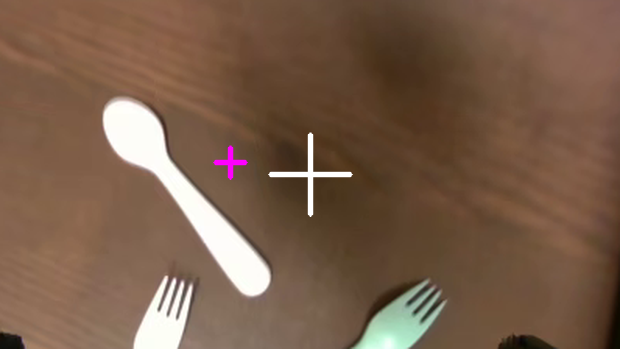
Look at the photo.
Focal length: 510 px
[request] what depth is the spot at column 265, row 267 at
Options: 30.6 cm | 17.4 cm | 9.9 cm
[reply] 30.6 cm
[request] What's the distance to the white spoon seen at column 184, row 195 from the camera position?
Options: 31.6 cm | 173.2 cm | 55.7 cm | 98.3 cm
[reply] 31.6 cm
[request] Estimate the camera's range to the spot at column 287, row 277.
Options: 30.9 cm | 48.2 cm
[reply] 30.9 cm
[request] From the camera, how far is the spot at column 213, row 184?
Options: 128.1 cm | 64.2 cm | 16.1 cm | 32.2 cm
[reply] 32.2 cm
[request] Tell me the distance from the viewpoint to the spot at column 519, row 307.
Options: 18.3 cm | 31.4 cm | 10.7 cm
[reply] 31.4 cm
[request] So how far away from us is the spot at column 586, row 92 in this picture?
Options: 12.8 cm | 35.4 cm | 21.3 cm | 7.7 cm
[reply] 35.4 cm
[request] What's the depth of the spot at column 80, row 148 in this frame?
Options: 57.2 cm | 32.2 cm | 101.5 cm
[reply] 32.2 cm
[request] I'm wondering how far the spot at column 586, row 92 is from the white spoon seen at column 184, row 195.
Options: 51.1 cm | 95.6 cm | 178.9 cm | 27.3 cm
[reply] 27.3 cm
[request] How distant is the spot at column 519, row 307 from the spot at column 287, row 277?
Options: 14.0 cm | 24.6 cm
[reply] 14.0 cm
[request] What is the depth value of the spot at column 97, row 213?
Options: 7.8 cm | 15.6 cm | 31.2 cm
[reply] 31.2 cm
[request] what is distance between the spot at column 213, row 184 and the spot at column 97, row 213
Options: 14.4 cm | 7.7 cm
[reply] 7.7 cm
